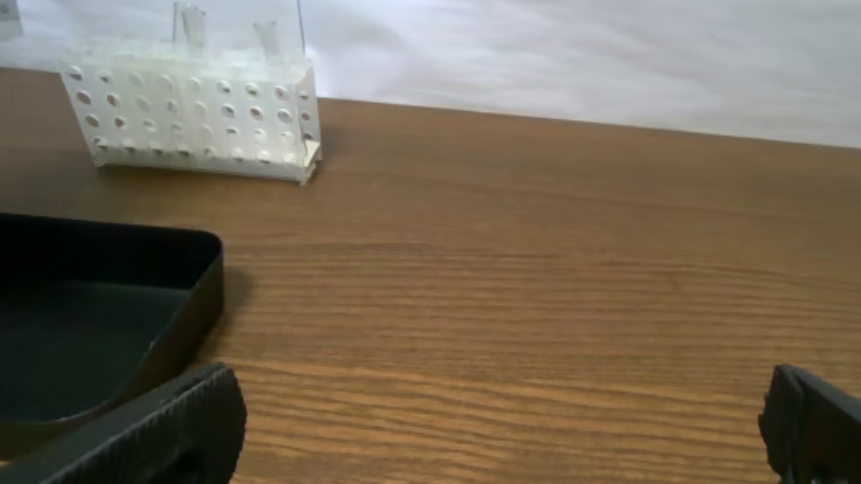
Relative distance to fingertips: is the rack @ (x=194, y=111) or the tray @ (x=75, y=317) closer? Answer: the tray
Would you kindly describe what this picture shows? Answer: A wooden table holds a white perforated rack with clear tubes at the back and a dark, open container on the left, with dark gripper fingers at the lower edges.
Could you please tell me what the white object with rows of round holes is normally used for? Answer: Holding test tubes
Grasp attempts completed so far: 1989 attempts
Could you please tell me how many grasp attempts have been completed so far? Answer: So far, 1989 grasp attempts have been completed.
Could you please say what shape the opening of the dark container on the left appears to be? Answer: Rectangular with rounded corners
